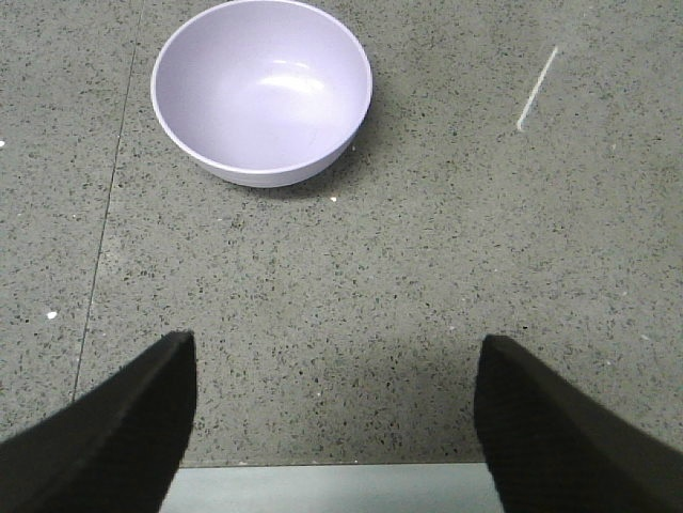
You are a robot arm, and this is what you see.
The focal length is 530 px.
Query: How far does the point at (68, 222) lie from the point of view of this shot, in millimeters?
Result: 343
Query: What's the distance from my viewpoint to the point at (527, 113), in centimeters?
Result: 39.2
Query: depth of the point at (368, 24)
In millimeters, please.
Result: 420
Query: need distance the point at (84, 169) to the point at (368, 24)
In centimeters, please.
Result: 23.8
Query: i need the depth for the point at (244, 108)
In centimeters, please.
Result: 36.9
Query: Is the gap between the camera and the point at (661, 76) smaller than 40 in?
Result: yep
